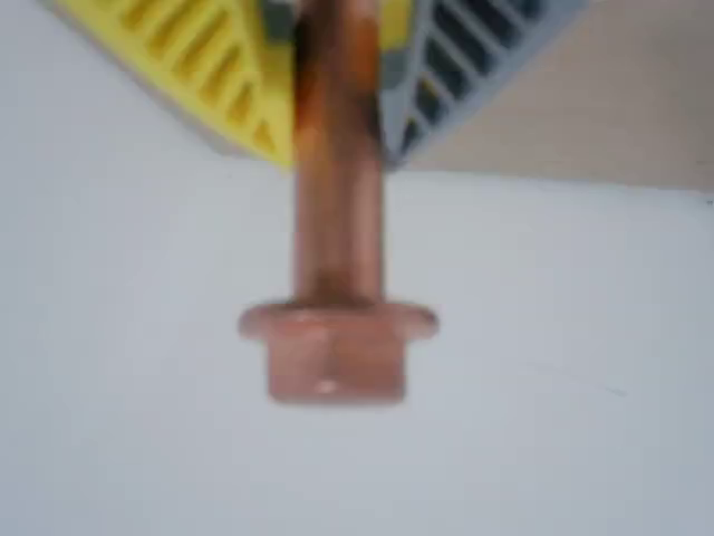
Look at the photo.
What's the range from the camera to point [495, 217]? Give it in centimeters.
approx. 38.4 centimeters
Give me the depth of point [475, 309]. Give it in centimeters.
approx. 39.0 centimeters
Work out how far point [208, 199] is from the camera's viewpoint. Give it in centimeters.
approx. 37.4 centimeters
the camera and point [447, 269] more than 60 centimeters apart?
no
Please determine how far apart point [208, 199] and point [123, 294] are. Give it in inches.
approx. 3.9 inches
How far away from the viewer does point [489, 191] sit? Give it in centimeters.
approx. 38.1 centimeters
